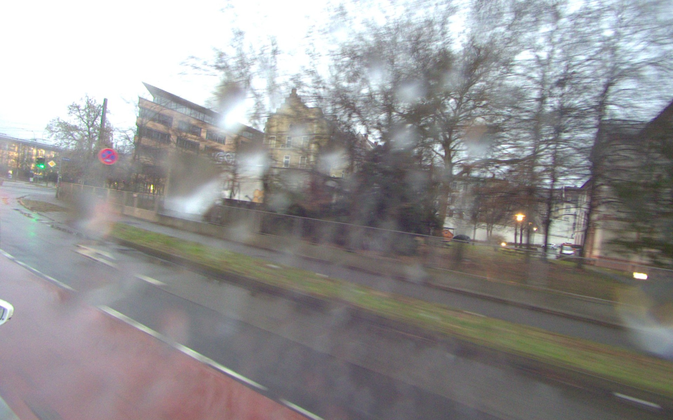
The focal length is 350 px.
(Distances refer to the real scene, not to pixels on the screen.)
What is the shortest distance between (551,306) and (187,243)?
33.7ft

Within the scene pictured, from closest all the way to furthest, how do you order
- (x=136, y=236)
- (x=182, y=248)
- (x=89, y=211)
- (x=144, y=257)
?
(x=144, y=257), (x=182, y=248), (x=136, y=236), (x=89, y=211)

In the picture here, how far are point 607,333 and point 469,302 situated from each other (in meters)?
2.43

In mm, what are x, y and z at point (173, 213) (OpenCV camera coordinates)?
(-7924, -268, 16692)

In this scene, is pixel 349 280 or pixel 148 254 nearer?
pixel 349 280

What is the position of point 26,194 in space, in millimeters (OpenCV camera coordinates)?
(-25914, -2046, 28791)

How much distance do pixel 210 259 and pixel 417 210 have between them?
11507 millimetres

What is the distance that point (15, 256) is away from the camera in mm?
6713

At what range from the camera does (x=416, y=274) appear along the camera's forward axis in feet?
30.6

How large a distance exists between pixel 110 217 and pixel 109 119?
3615 mm

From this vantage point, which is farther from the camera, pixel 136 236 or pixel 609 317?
pixel 136 236

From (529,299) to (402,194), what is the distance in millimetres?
11324

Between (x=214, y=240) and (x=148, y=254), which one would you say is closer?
(x=148, y=254)

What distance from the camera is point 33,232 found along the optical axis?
10154mm

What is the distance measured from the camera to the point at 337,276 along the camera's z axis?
888cm

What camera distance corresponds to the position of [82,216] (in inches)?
510

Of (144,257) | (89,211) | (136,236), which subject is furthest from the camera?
(89,211)

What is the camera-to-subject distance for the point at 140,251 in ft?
31.2

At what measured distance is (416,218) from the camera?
1826 centimetres

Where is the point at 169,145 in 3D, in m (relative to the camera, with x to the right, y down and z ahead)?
(-8.24, -3.50, 16.87)

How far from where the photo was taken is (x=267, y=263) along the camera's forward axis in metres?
9.40

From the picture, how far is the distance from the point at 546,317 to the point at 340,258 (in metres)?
5.64

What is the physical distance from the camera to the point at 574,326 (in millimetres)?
6566
